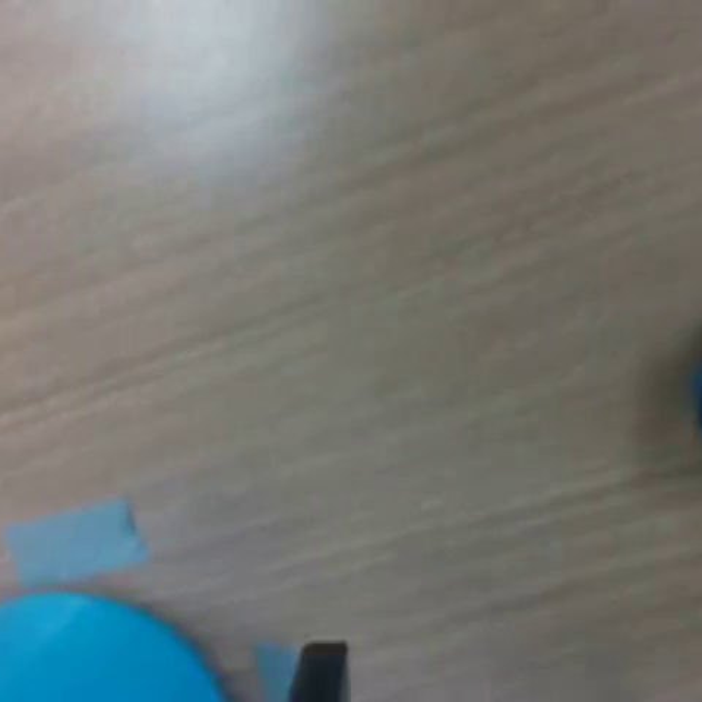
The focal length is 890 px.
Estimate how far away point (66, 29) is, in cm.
19.6
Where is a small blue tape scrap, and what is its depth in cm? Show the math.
Location: (75, 544)
Opposite edges: (14, 559), (134, 529)
Apparent span = sqrt((134 - 14)**2 + (559 - 529)**2) = 124 px
Physical span ~ 3.2 cm
Distance from the camera = focal length * physical span / apparent span = 890 * 3.2 / 124 = 23.0 cm
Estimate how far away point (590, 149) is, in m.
0.192
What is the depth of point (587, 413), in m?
0.203
